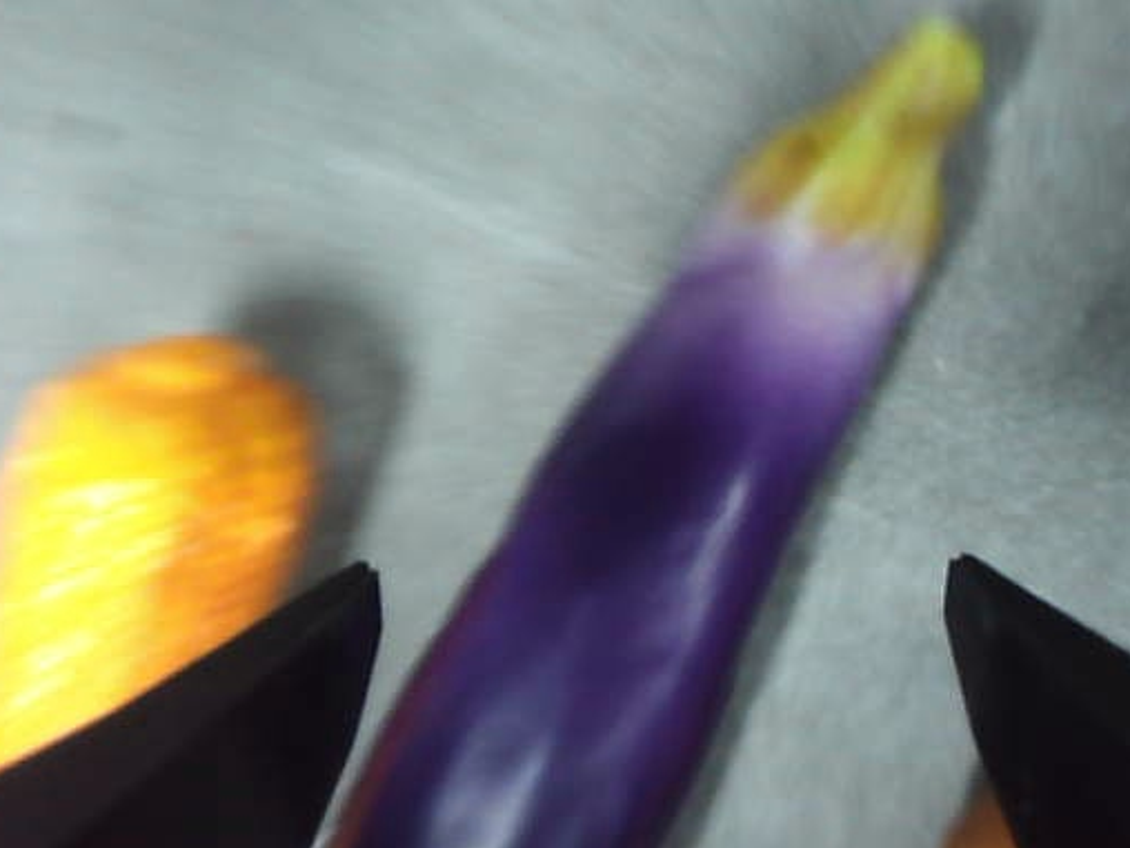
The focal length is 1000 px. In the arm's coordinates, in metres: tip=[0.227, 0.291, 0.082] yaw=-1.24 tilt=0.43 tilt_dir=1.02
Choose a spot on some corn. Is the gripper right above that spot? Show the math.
Corn: pixel (114, 510)
Where the gripper would land: (689, 573)
Gap right in the image: about -0.092 m
Gap up in the image: about 0.002 m
Image right, in the arm's axes = (cos(yaw), sin(yaw)) = (cos(-1.24), sin(-1.24)) = (0.325, -0.946)
Image up, in the arm's axes = (-sin(yaw), cos(yaw)) = (0.946, 0.325)
Move = gap right * image right + gap up * image up = -0.092 * (0.325, -0.946) + 0.002 * (0.946, 0.325) = (-0.028, 0.088) m
New position = tip + move = (0.227, 0.291) + (-0.028, 0.088) = (0.199, 0.379) m
Length of the move = sqrt((-0.028)^2 + 0.088^2) = 0.092 m
Lined up (within 0.02 m)? 0.092 >= 0.02, so no
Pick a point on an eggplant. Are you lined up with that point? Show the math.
Eggplant: pixel (646, 577)
Where the gripper would land: (689, 573)
Gap right in the image: about -0.004 m
Gap up in the image: about -0.001 m
Image right, in the arm's axes = (cos(yaw), sin(yaw)) = (cos(-1.24), sin(-1.24)) = (0.325, -0.946)
Image up, in the arm's axes = (-sin(yaw), cos(yaw)) = (0.946, 0.325)
Move = gap right * image right + gap up * image up = -0.004 * (0.325, -0.946) + (-0.001) * (0.946, 0.325) = (-0.002, 0.003) m
New position = tip + move = (0.227, 0.291) + (-0.002, 0.003) = (0.225, 0.294) m
Length of the move = sqrt((-0.002)^2 + 0.003^2) = 0.004 m
Lined up (within 0.02 m)? 0.004 < 0.02, so yes
